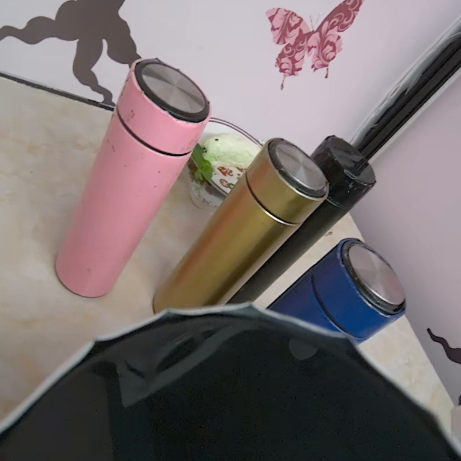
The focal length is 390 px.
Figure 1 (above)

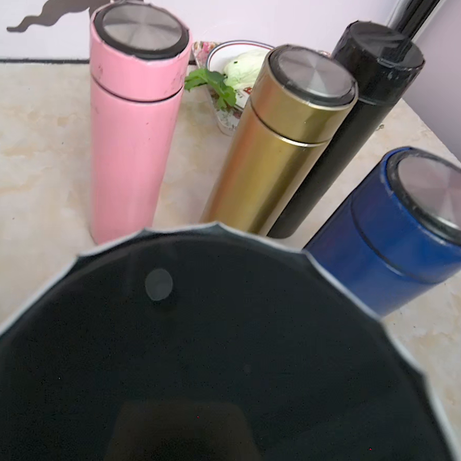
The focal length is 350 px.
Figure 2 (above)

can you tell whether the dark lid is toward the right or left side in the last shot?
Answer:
left
